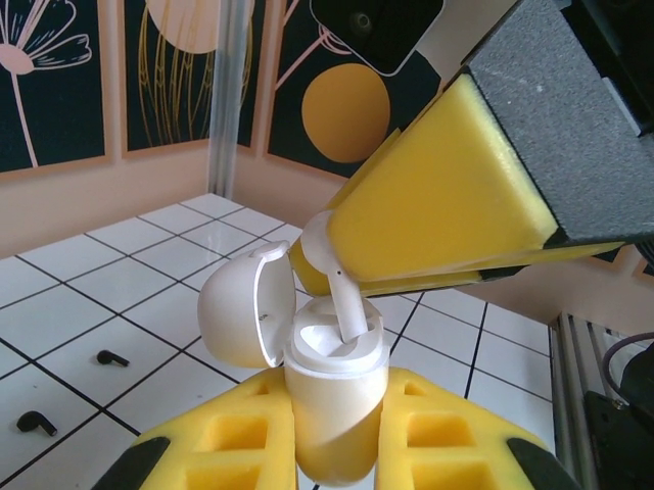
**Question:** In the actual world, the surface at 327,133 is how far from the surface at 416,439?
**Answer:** 753 mm

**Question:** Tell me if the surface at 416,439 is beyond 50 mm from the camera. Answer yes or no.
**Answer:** yes

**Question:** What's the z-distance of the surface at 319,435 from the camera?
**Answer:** 70 mm

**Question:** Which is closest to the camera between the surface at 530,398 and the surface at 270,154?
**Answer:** the surface at 530,398

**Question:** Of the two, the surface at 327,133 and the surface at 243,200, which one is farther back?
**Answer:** the surface at 243,200

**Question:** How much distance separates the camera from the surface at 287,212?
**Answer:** 873 mm

